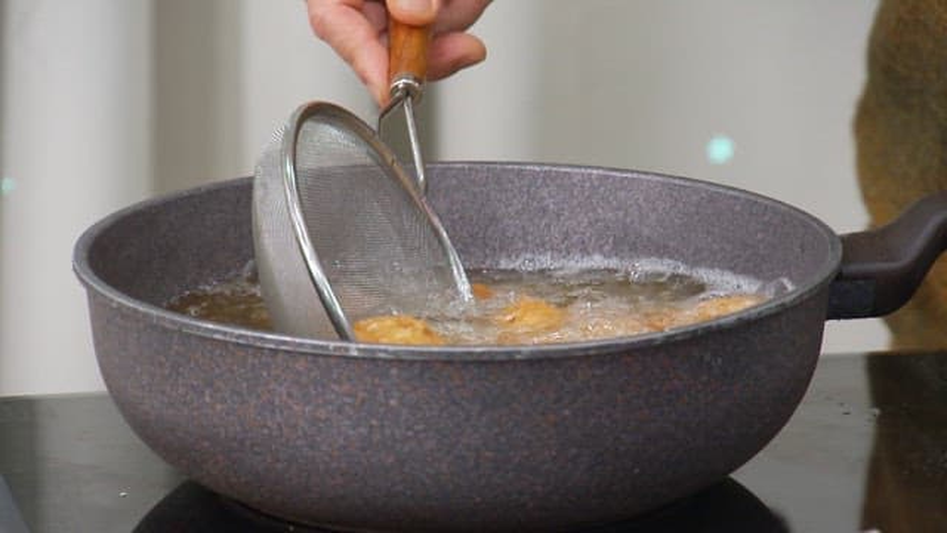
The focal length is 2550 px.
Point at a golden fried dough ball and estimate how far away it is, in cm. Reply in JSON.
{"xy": [397, 330], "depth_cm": 96.7}
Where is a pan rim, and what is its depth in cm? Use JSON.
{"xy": [452, 351], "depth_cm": 83.3}
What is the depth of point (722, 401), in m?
0.879
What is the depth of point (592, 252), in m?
1.128
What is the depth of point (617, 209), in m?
1.117
